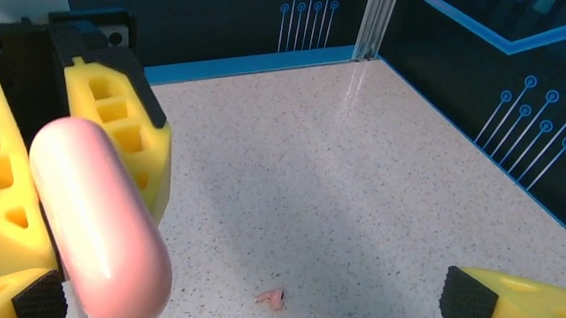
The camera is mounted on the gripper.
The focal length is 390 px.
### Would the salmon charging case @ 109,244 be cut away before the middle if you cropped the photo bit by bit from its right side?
No.

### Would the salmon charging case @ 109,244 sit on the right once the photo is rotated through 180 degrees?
Yes.

